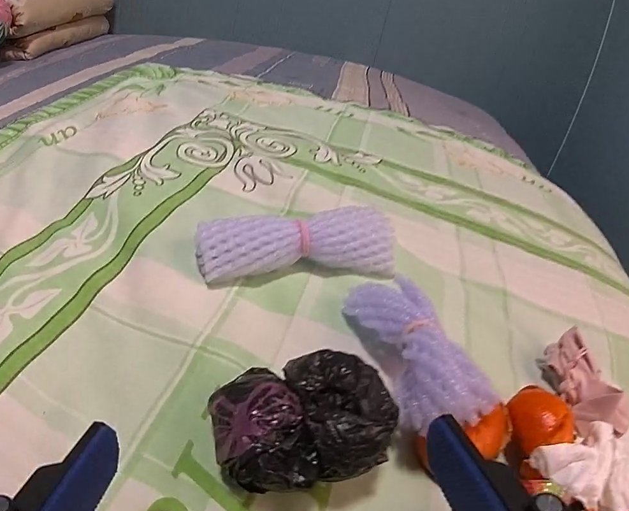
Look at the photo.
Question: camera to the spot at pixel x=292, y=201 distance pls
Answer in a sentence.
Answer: It's about 36.7 cm away.

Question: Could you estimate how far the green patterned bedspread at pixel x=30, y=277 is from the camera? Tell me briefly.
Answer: 22.2 cm, roughly.

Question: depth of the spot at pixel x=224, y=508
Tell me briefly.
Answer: Estimated at 14.3 cm.

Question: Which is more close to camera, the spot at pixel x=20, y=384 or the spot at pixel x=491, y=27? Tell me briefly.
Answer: Going with the spot at pixel x=20, y=384.

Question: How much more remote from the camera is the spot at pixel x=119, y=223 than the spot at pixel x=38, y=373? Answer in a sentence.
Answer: It's 12.2 cm farther away.

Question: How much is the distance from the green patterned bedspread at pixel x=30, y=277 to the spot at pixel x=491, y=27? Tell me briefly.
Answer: Best guess: 165.0 cm.

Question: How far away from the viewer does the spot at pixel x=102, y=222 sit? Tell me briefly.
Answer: Maybe 28.8 cm.

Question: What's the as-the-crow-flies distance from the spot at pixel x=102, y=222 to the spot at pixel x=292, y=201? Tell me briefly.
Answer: 17.3 cm or so.

